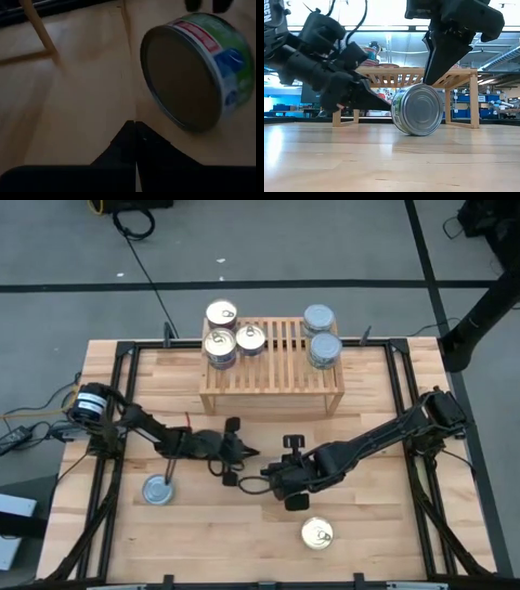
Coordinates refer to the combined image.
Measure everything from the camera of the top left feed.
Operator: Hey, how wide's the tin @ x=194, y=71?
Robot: Best guess: 76 millimeters.
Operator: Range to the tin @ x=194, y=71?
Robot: Somewhere near 107 millimeters.
